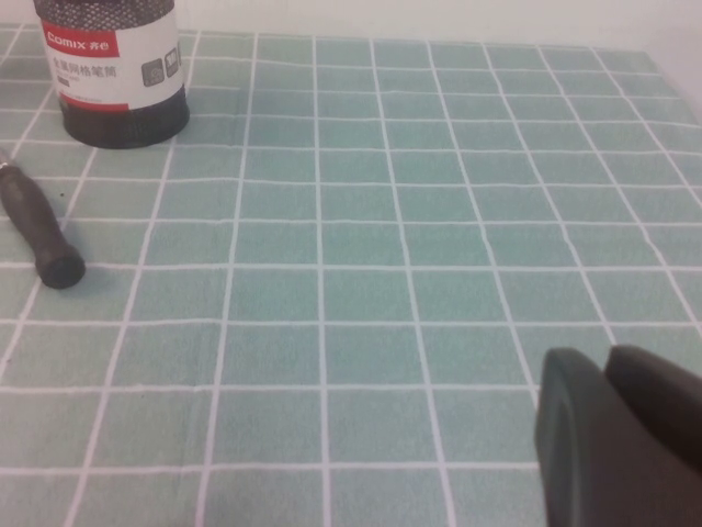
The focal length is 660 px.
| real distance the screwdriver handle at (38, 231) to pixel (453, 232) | 24.0 cm |
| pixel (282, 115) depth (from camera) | 51.3 cm |
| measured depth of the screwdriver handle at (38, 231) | 35.0 cm |
